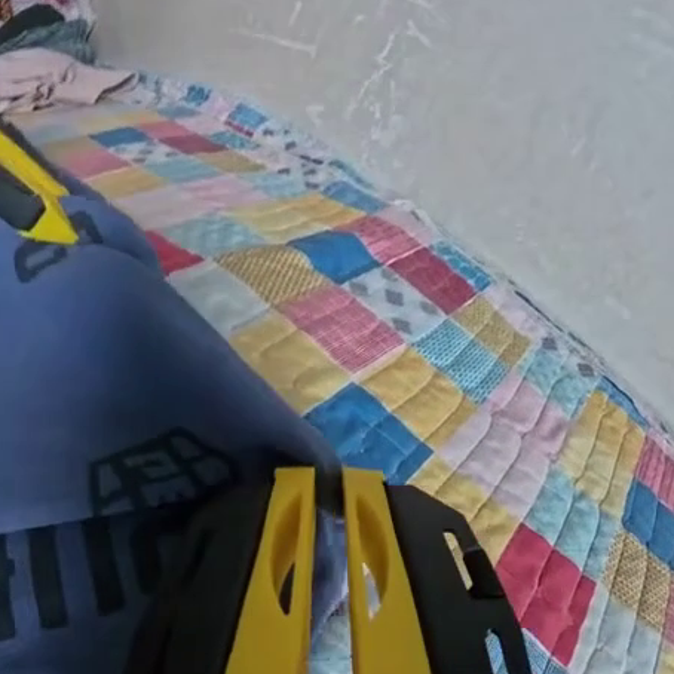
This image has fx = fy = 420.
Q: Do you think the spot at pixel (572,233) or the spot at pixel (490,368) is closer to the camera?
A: The spot at pixel (490,368).
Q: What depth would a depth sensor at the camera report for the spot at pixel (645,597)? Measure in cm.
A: Around 21.5 cm.
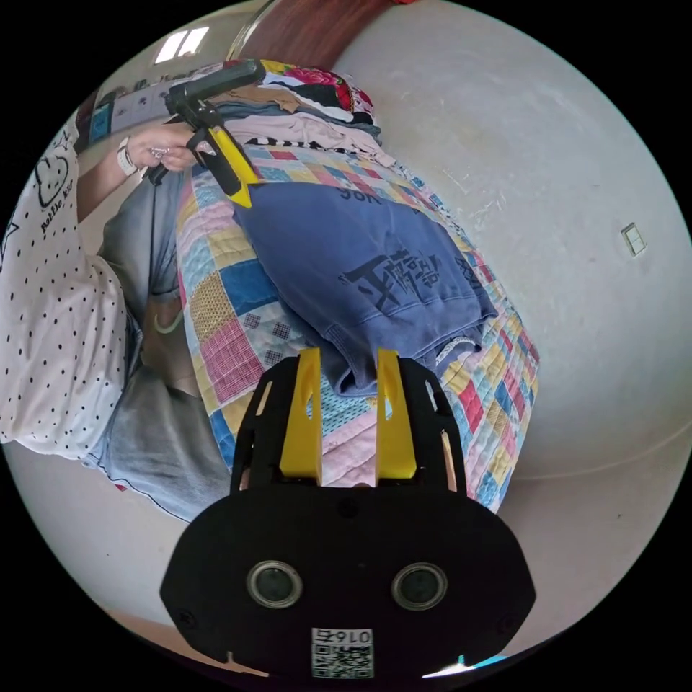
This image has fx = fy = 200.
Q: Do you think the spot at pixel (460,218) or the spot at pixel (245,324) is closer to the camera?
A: The spot at pixel (245,324).
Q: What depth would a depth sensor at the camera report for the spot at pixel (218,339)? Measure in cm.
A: Around 20.1 cm.
